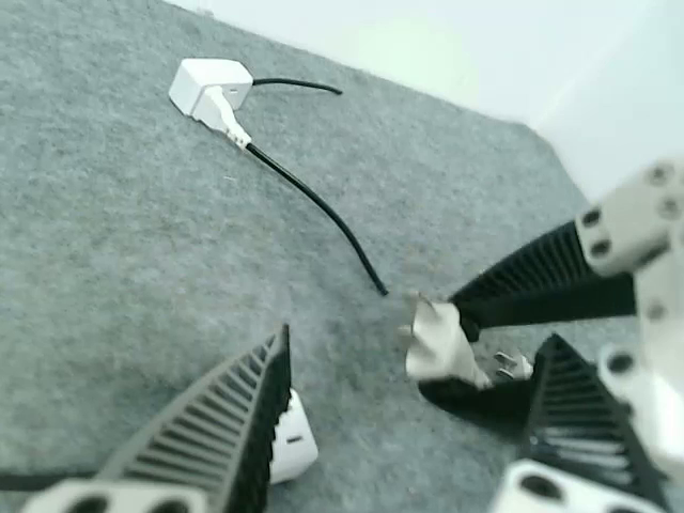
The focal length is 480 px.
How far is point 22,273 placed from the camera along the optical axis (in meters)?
0.188

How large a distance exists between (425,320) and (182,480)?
0.324ft

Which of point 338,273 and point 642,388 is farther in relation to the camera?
point 338,273

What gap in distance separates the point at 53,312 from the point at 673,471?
19.7 centimetres

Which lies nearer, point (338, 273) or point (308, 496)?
point (308, 496)

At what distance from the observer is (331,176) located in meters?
0.353

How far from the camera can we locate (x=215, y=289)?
0.757ft

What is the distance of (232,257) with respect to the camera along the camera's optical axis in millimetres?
250

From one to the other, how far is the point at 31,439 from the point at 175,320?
6.9 cm

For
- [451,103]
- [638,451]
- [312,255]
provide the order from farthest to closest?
1. [451,103]
2. [312,255]
3. [638,451]

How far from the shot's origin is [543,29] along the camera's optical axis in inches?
23.41

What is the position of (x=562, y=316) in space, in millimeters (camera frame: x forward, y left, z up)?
(148, -68, -18)

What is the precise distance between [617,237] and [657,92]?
62.5cm

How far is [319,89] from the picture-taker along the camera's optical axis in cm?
43.4

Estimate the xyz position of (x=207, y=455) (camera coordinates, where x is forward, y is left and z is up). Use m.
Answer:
(0.081, 0.022, -0.033)

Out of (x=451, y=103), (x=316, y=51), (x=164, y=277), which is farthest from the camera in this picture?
(x=451, y=103)

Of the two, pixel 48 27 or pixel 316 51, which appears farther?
pixel 316 51

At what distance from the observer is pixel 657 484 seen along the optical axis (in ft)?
0.230

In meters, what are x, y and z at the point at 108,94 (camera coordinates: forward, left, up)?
(0.282, 0.135, 0.095)

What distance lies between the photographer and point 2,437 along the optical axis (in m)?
0.150

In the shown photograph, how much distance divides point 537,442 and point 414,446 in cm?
16.7

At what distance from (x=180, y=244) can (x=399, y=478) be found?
0.151m

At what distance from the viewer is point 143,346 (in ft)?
0.635
